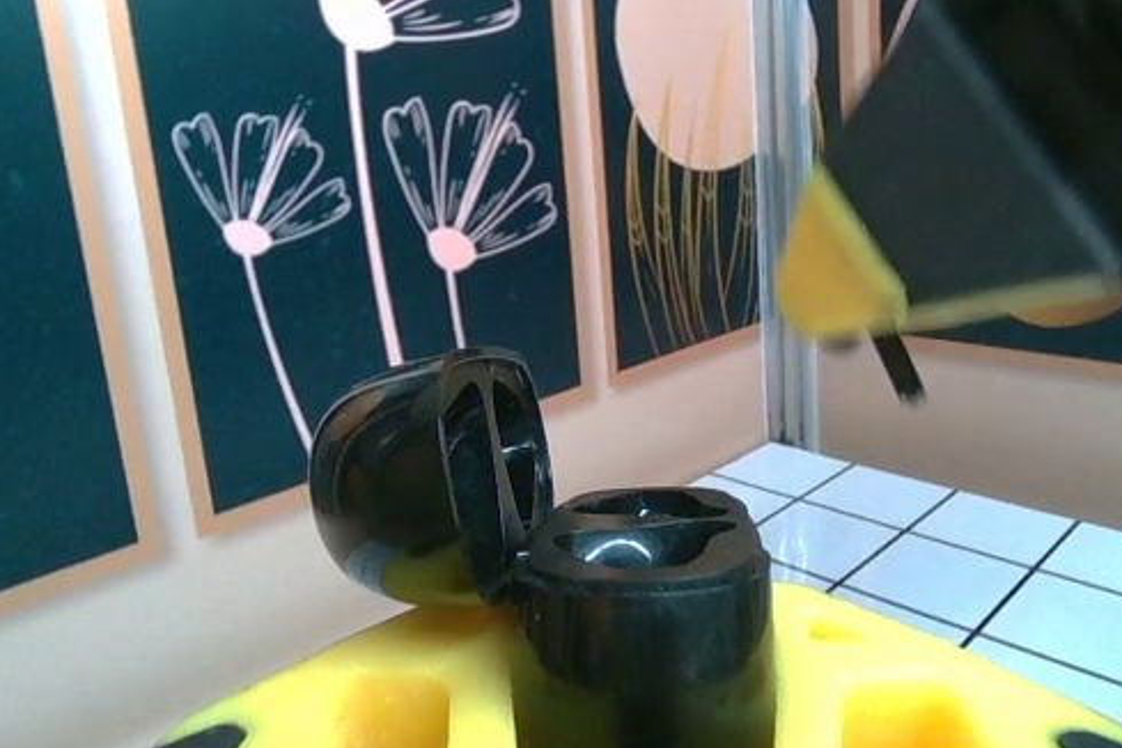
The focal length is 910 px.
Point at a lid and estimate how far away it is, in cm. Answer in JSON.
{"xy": [430, 460], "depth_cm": 7.1}
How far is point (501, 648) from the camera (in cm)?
7.3
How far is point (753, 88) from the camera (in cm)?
89.6
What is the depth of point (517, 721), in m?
0.066
